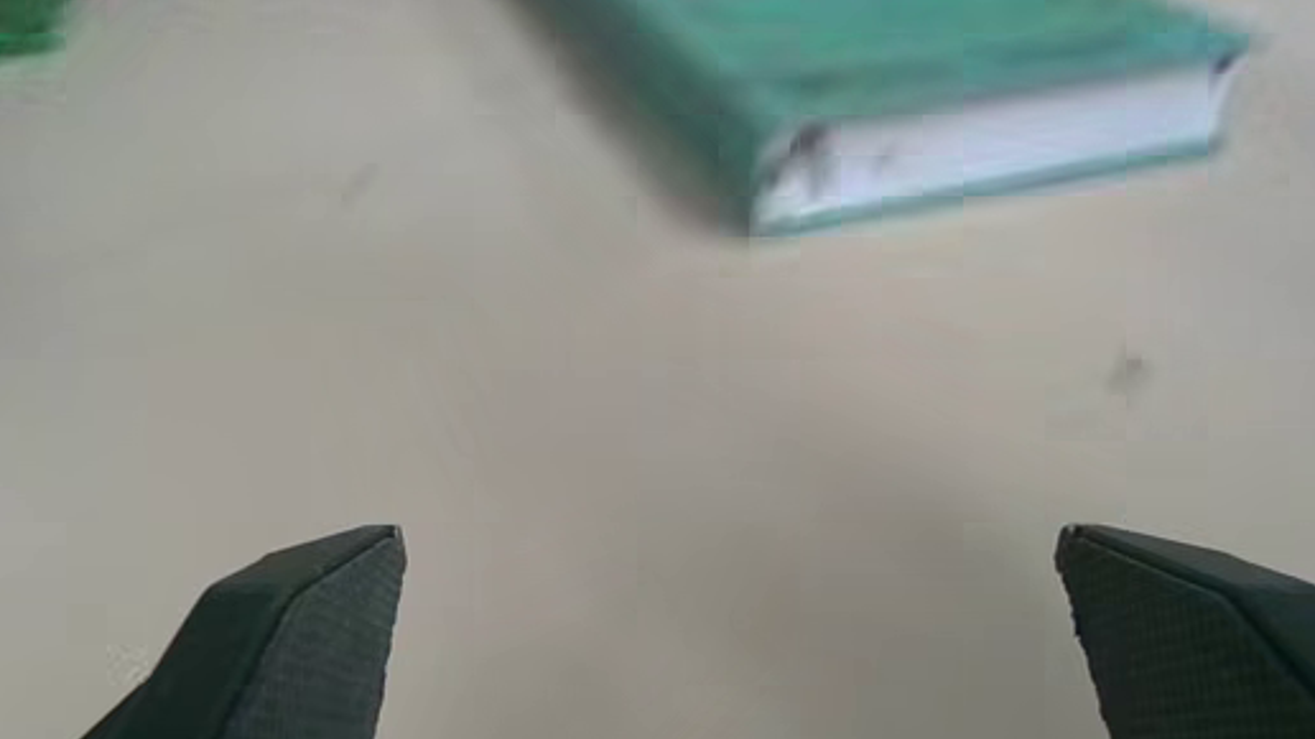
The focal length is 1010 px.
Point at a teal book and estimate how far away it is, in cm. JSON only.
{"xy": [860, 47], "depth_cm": 27.9}
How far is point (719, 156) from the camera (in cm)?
27.2
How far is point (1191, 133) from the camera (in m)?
0.30
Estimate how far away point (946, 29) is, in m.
0.29
